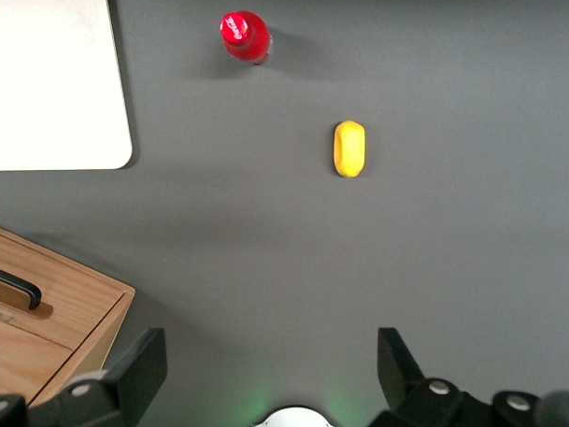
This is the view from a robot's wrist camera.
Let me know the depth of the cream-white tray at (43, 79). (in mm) Looks like 519 mm.
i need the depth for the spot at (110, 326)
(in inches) Approximately 22.0 in.
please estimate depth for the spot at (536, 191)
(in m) The depth is 0.565 m.
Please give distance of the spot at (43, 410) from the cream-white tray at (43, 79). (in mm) Looks like 564 mm.
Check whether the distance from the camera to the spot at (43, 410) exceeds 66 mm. Yes.
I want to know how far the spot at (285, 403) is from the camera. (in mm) I'd estimate 730 mm.
